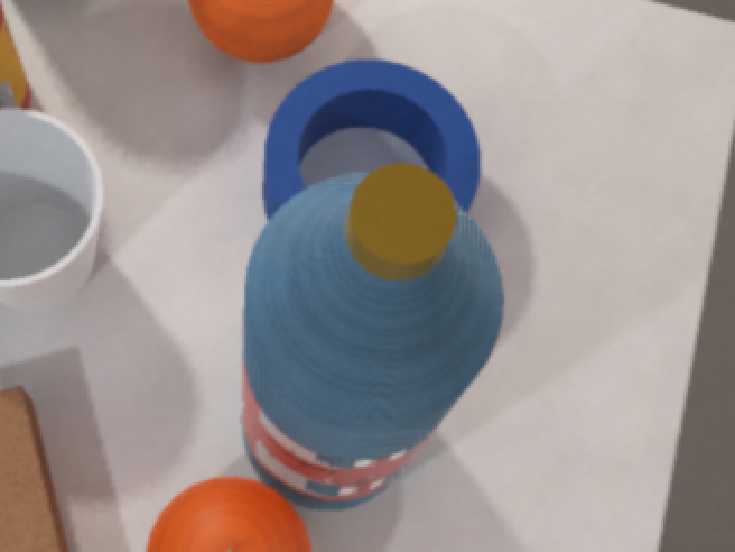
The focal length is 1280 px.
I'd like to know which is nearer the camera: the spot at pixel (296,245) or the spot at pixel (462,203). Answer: The spot at pixel (296,245) is closer.
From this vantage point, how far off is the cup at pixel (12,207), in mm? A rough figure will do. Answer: Depth: 665 mm.
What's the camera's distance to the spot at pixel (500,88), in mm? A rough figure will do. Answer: I'd say 720 mm.
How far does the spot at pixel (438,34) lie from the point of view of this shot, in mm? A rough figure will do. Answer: It's about 726 mm away.
